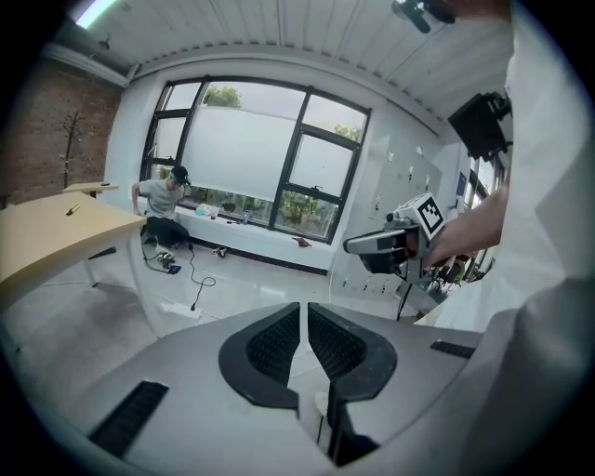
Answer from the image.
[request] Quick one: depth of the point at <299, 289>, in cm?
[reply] 147cm
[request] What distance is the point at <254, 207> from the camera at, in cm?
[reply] 186cm
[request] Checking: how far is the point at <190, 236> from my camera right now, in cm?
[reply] 160cm
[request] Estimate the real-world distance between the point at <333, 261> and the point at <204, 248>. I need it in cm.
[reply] 168cm
